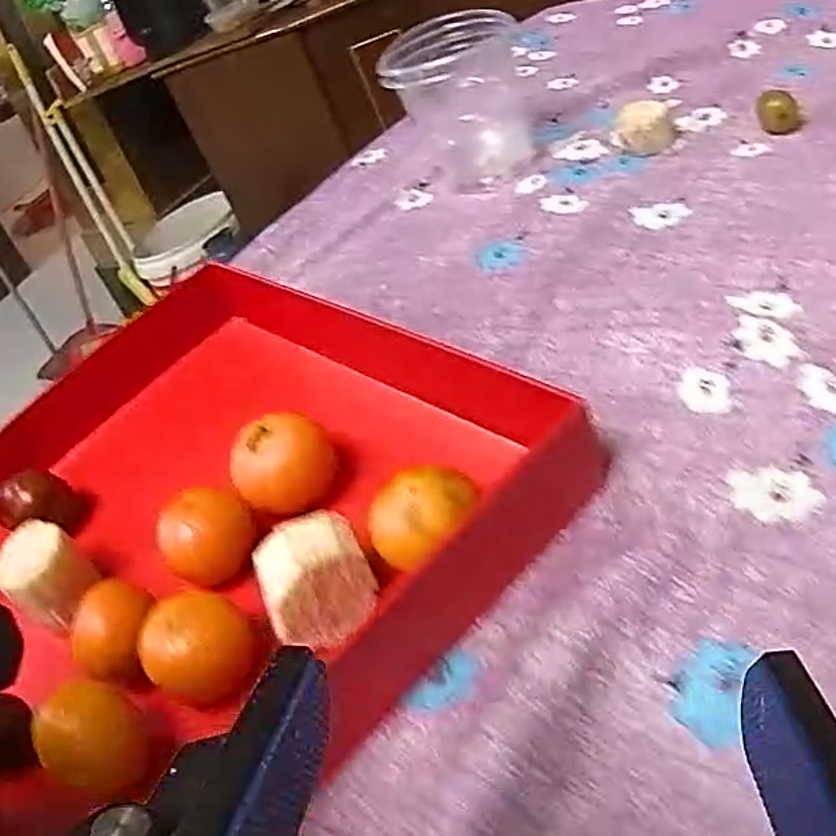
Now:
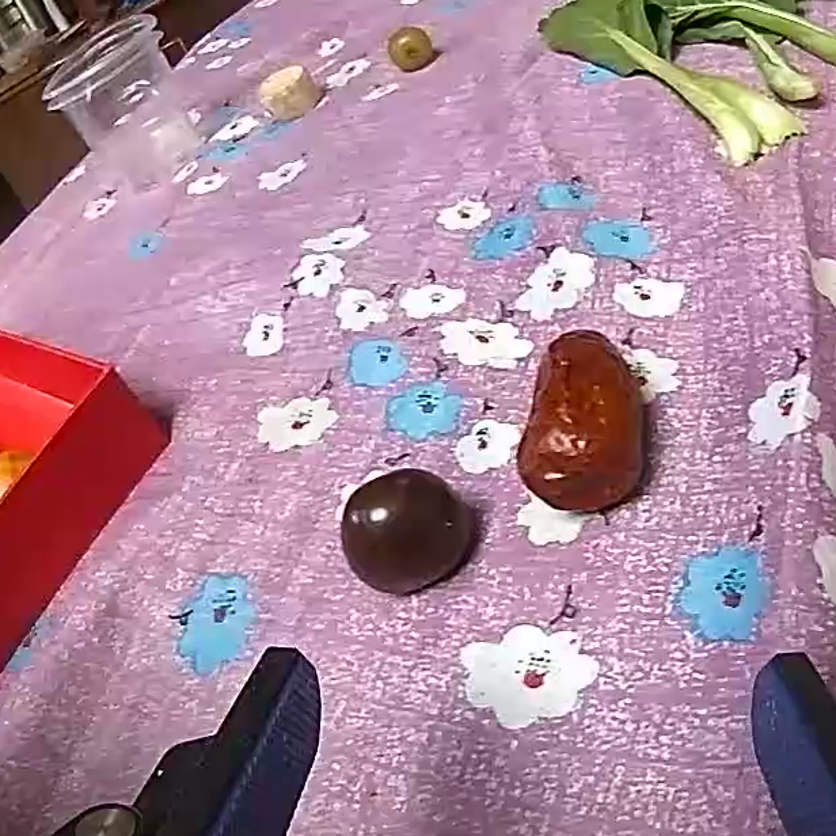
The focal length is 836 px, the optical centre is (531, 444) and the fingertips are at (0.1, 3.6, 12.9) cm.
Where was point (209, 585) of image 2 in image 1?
[706, 651]
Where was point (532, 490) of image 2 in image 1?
out of view
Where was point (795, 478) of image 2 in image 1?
out of view
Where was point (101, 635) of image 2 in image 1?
[582, 692]
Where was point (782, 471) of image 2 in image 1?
out of view
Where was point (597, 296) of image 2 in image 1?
out of view
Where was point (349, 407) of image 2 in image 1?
[835, 490]
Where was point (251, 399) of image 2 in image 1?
[712, 458]
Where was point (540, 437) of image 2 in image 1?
out of view
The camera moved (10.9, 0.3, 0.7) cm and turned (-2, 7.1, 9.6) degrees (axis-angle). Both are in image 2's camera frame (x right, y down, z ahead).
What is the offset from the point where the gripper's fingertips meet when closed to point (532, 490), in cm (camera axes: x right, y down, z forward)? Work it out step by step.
In image 1: out of view, so can't triangulate
Depth by eye ≈ 17.3 cm
Right of the camera = (x - centre x) * depth / focal length = (532 - 531) * 17.3 / 836 = 0.0 cm
Down from the camera = (y - centre y) * depth / focal length = (490 - 444) * 17.3 / 836 = 1.0 cm
From the fingertips = (right, down, depth) - fingertips = (0.0, 1.0, 17.3) - (0.1, 3.6, 12.9) = (-0.1, -2.6, 4.4) cm
Would the fingertips close on that exact spot? no
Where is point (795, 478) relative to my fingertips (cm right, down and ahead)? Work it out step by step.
In image 1: out of view, so can't triangulate
Depth by eye ≈ 15.4 cm
Right of the camera = (x - centre x) * depth / focal length = (795 - 531) * 15.4 / 836 = 4.9 cm
Down from the camera = (y - centre y) * depth / focal length = (478 - 444) * 15.4 / 836 = 0.6 cm
From the fingertips = (right, down, depth) - fingertips = (4.9, 0.6, 15.4) - (0.1, 3.6, 12.9) = (4.8, -3.0, 2.5) cm
Would the fingertips close on that exact spot? no
